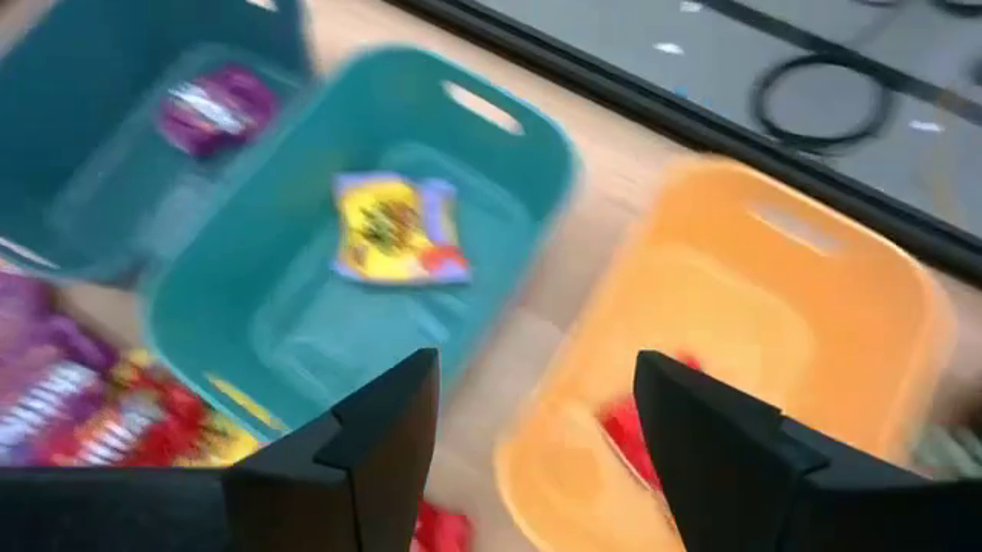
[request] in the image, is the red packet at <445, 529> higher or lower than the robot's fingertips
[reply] lower
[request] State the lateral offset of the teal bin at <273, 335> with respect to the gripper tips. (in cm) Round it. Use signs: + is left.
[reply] 14
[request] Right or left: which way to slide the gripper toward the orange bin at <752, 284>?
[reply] right
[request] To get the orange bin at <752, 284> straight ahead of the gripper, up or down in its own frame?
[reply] down
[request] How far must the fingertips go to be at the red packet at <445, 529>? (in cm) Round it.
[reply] 18
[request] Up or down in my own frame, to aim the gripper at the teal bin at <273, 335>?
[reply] down
